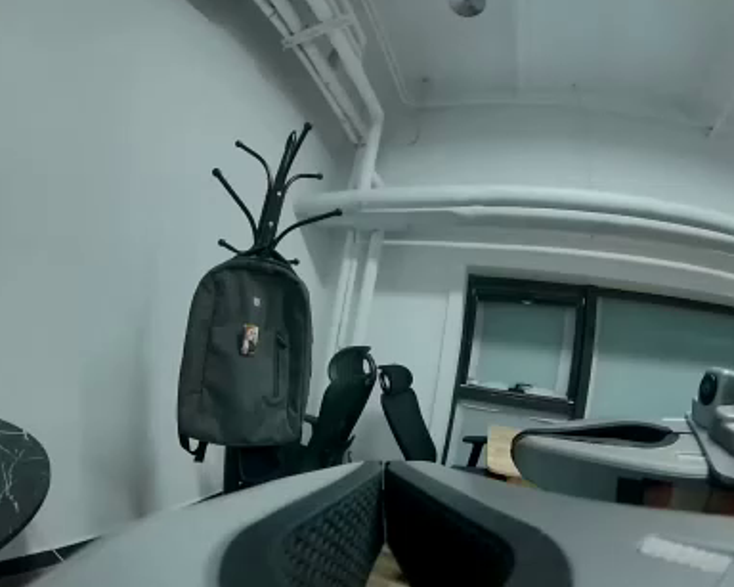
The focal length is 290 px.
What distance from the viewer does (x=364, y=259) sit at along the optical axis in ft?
6.855

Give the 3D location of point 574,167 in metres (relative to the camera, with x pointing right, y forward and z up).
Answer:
(1.386, 1.628, 0.893)

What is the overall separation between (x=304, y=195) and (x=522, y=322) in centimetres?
184.8

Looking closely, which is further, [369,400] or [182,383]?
[369,400]

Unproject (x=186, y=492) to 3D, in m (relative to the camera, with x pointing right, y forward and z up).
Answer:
(-0.941, 1.139, -0.986)

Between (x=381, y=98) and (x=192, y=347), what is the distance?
2.243 m

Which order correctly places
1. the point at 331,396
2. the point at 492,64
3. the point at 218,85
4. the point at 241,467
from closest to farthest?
the point at 241,467, the point at 331,396, the point at 218,85, the point at 492,64

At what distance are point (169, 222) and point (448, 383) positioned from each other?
1833 mm

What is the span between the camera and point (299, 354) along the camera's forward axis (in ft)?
2.293

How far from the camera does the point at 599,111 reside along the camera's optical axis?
1640mm

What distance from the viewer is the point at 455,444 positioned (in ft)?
6.358

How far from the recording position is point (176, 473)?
3.644 feet

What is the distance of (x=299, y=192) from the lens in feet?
6.501

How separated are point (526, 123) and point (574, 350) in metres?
1.739

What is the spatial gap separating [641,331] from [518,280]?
1031 millimetres

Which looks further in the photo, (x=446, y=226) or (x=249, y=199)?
(x=446, y=226)

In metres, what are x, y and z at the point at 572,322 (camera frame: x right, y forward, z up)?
(1.547, 1.870, -0.191)

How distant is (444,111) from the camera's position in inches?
81.92

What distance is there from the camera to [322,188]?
2217 millimetres

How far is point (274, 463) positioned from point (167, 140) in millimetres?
1369

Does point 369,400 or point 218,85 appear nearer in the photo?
point 218,85

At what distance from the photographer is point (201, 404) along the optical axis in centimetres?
58.3

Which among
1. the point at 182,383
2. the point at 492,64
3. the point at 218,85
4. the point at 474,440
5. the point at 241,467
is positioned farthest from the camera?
the point at 492,64
